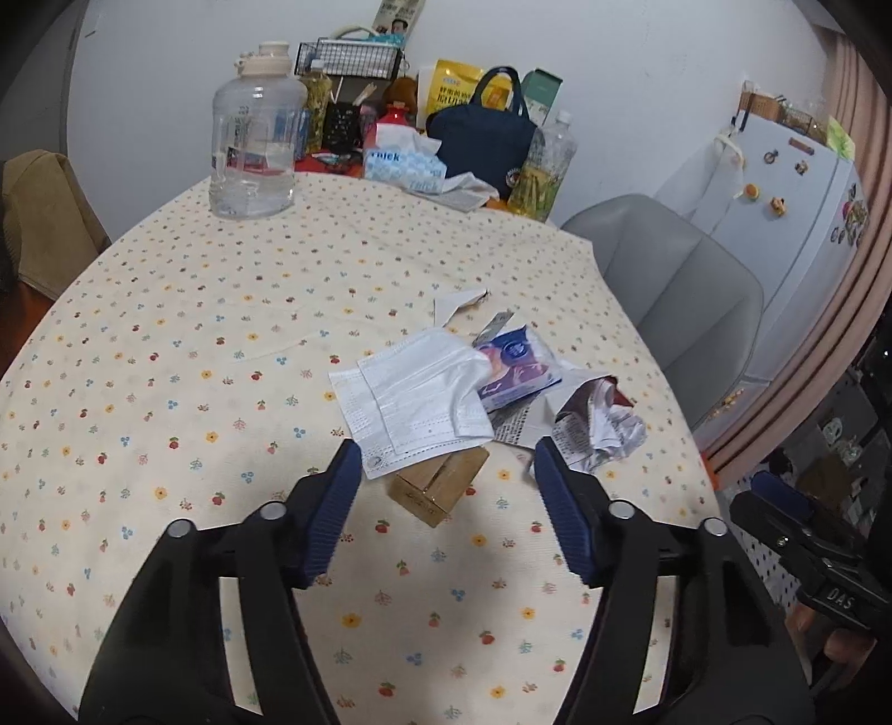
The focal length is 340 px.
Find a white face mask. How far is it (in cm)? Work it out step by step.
Pixel: (418, 399)
Opposite edges: (348, 425), (491, 374)
Apparent span = sqrt((491 - 348)^2 + (425 - 374)^2) = 152 px
Actual span: about 9.0 cm
Distance from the camera = focal length * actual span / apparent span = 340 * 9.0 / 152 = 20.1 cm
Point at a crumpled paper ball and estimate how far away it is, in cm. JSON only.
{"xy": [600, 427], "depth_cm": 18.3}
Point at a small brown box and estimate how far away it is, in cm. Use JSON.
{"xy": [441, 483], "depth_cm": 15.8}
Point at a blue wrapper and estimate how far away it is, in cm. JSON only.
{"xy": [516, 368], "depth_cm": 20.6}
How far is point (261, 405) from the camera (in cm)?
18.7
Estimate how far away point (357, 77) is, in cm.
60.8
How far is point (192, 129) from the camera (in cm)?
67.6
